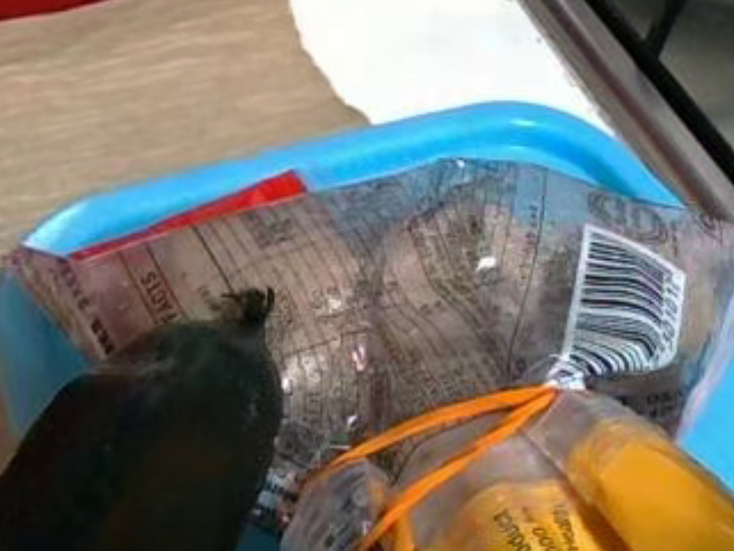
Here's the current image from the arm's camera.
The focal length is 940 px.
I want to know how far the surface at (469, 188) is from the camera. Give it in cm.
14.1

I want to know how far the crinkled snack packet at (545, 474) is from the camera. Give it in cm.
9.7

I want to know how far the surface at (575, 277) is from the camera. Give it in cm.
12.7

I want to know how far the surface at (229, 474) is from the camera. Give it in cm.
9.1

